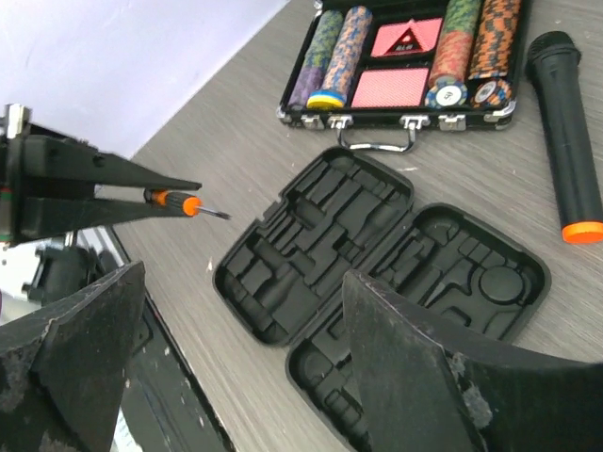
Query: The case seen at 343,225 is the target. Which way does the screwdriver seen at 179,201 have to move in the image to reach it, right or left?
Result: right
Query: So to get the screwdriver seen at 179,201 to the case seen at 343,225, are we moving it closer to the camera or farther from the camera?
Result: farther
